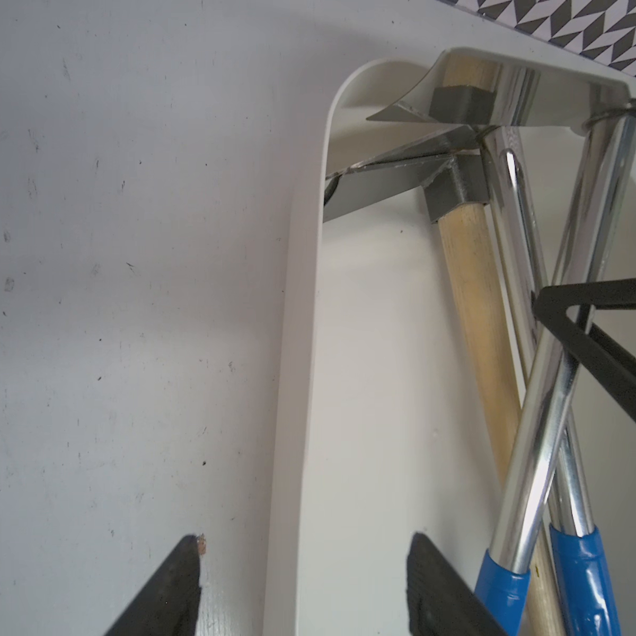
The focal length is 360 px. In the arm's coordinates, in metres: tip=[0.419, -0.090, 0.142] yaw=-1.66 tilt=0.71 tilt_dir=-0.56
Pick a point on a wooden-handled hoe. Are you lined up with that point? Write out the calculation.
Wooden-handled hoe: at (474, 308)
Spot straight below the gripper: (197, 452)
Error right in the image ≈ 0.179 m
Error up in the image ≈ 0.084 m
Image right, in the arm's axes = (cos(yaw), sin(yaw)) = (cos(-1.66), sin(-1.66)) = (-0.089, -0.996)
Image up, in the arm's axes = (-sin(yaw), cos(yaw)) = (0.996, -0.089)
Move = error right · image right + error up · image up = 0.179 · (-0.089, -0.996) + 0.084 · (0.996, -0.089) = (0.068, -0.186) m
New position = tip + move = (0.419, -0.090) + (0.068, -0.186) = (0.487, -0.276) m
Distance to move = √(0.068² + (-0.186)²) = 0.198 m
Lined up (within 0.02 m)? 0.198 ≥ 0.02, so no
